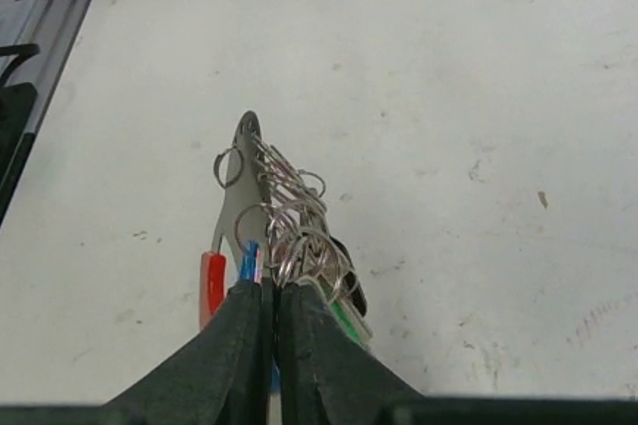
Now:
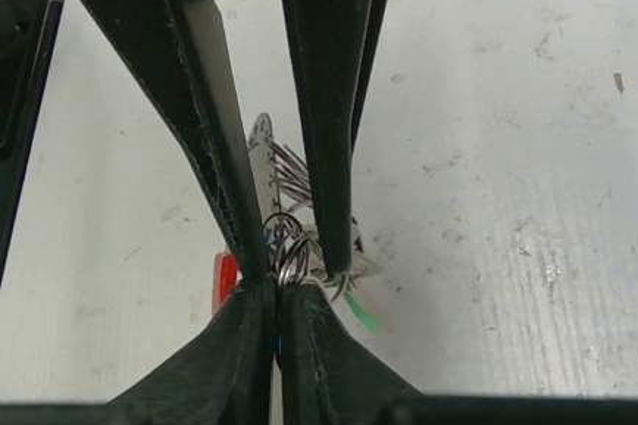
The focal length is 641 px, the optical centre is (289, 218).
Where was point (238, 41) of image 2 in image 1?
[200, 167]
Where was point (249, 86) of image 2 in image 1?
[208, 203]
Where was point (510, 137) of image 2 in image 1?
[450, 245]
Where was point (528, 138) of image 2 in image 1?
[466, 246]
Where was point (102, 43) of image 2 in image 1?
[71, 168]
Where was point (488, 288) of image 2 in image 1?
[435, 379]
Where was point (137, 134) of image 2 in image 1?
[96, 245]
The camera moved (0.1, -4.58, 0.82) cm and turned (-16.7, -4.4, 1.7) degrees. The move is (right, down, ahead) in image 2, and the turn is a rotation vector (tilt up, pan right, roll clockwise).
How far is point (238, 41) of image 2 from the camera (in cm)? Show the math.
Same point in image 1: (200, 167)
Lens distortion: small
With the camera's turn undone = (200, 167) rotated by (16.7, 4.4, -1.7) degrees = (241, -28)
Shift in y = -28 - 41 = -69 px
Pixels from centre = -28 - 218 = -246 px
Depth = (focal length × move down - pixels from centre × move ahead) / shift = (641 × (-4.58) - (-246) × 0.82) / (-69) = (-2935.78 - (-201.72)) / (-69) = -2734.06 / (-69) = 39.6 cm
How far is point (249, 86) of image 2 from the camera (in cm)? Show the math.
Same point in image 1: (208, 203)
Lens distortion: small
With the camera's turn undone = (208, 203) rotated by (16.7, 4.4, -1.7) degrees = (252, 12)
Shift in y = 12 - 86 = -74 px
Pixels from centre = 12 - 218 = -206 px
Depth = (focal length × move down - pixels from centre × move ahead) / shift = (641 × (-4.58) - (-206) × 0.82) / (-74) = (-2935.78 - (-168.92)) / (-74) = -2766.86 / (-74) = 37.4 cm
